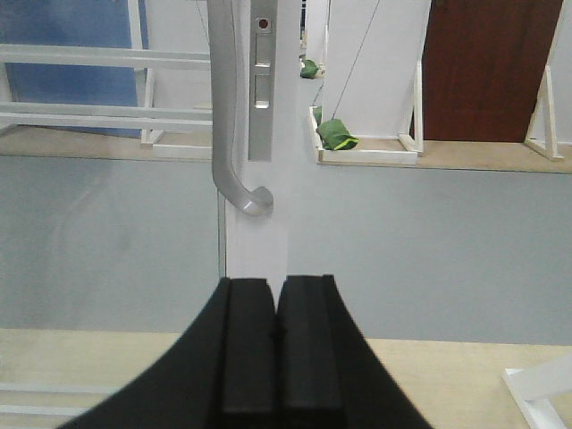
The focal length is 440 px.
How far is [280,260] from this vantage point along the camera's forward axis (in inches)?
21.55

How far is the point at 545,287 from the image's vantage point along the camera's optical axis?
5.540ft

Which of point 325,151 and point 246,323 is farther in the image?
point 325,151

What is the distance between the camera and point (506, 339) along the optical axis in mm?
1423

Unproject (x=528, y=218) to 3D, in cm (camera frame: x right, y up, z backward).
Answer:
(125.5, -11.8, -221.0)

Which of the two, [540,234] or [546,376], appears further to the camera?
[540,234]

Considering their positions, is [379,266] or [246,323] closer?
[246,323]

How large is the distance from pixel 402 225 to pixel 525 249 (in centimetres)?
51.6

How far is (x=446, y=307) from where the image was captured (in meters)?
1.555

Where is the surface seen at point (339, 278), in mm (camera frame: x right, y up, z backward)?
(242, -320, -1688)

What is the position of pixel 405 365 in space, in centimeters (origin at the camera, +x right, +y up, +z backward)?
(37.0, -49.0, -127.2)

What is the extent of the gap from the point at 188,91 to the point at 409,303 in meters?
1.322

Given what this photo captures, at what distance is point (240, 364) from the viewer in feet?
0.267

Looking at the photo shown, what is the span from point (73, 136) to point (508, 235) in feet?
6.638

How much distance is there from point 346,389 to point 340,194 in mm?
2329

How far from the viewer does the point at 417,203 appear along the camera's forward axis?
7.573ft

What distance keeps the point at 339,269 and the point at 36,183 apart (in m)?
1.343

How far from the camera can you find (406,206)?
7.481 ft

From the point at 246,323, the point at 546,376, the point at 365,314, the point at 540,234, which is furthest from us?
the point at 540,234

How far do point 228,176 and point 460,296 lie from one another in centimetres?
142.2

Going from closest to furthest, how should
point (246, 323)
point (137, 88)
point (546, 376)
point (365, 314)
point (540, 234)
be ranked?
point (246, 323)
point (137, 88)
point (546, 376)
point (365, 314)
point (540, 234)

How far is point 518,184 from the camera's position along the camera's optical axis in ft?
8.500

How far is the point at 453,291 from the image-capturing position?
1.639m
